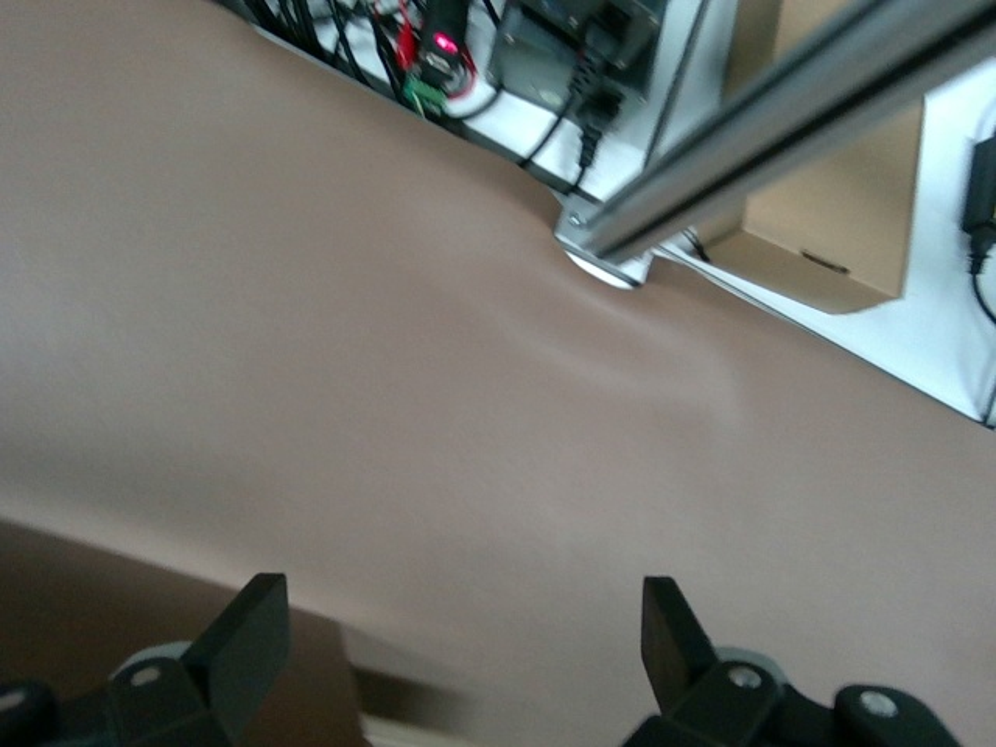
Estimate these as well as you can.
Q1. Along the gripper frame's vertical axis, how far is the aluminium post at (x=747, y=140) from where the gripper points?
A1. up 0.157 metres

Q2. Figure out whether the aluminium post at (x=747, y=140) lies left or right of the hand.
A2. right

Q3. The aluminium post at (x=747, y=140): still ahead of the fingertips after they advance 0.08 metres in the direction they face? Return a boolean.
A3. true

